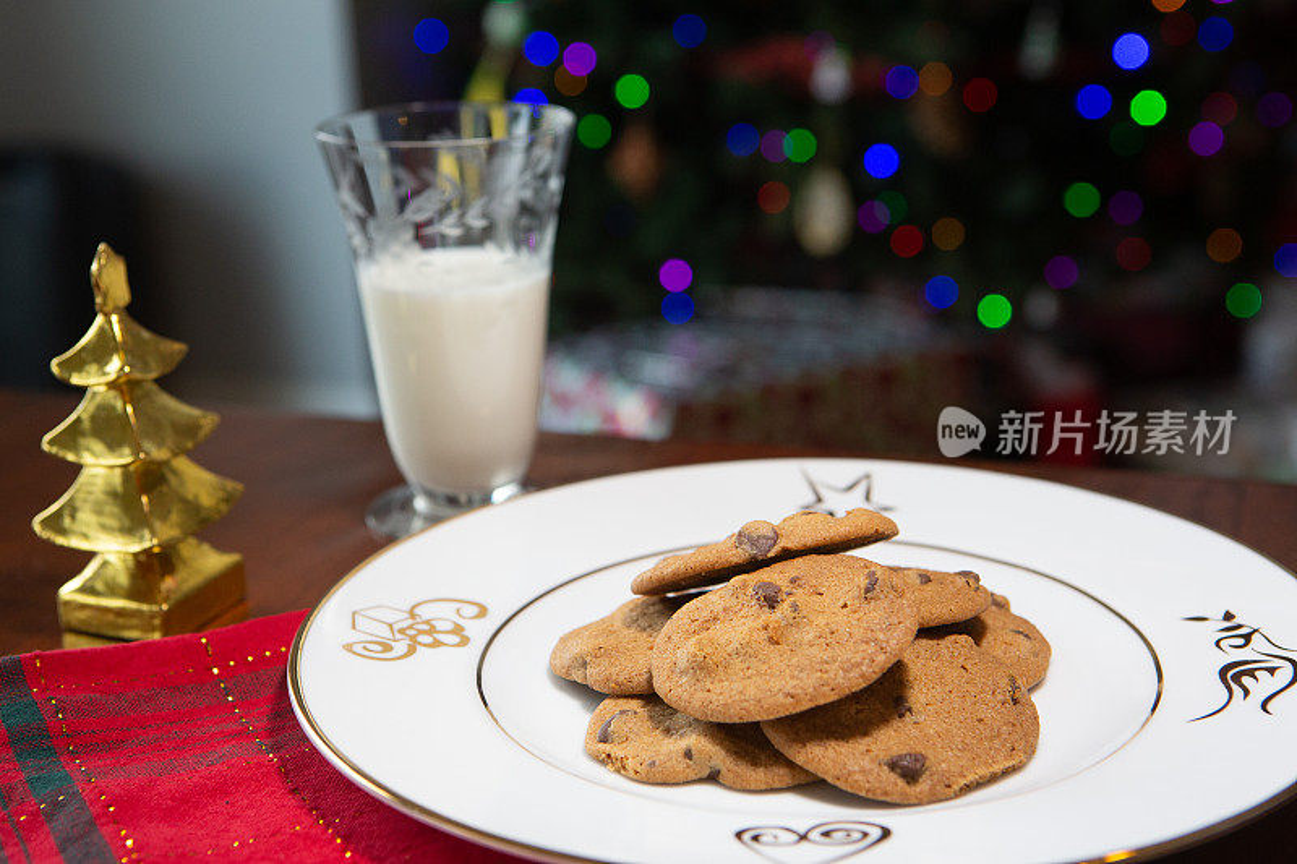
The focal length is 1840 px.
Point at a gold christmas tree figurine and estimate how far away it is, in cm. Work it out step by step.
Position in the image: (136, 483)
Endpoints: (101, 243), (156, 636)
Apparent size = √((156 - 101)² + (636 - 243)²) = 397 px
Real size ≈ 11.8 cm
Distance from the camera = focal length · real size / apparent size = 1840 · 11.8 / 397 = 54.7 cm
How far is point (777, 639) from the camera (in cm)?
44.8
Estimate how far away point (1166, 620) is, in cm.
50.2
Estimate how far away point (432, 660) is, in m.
0.49
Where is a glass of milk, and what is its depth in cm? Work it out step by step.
Position in the image: (451, 287)
Endpoints: (451, 102), (454, 511)
Apparent size = √((454 - 451)² + (511 - 102)²) = 409 px
Real size ≈ 13.8 cm
Distance from the camera = focal length · real size / apparent size = 1840 · 13.8 / 409 = 62.1 cm
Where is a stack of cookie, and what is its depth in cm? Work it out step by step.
Position in the image: (808, 670)
Endpoints: (550, 660), (1041, 675)
Apparent size = √((1041 - 550)² + (675 - 660)²) = 491 px
Real size ≈ 12.1 cm
Distance from the camera = focal length · real size / apparent size = 1840 · 12.1 / 491 = 45.3 cm
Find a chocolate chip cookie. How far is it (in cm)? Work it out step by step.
Position in the image: (918, 727)
Endpoints: (782, 752), (1031, 704)
Apparent size = √((1031 - 782)² + (752 - 704)²) = 254 px
Real size ≈ 6.2 cm
Distance from the camera = focal length · real size / apparent size = 1840 · 6.2 / 254 = 44.9 cm
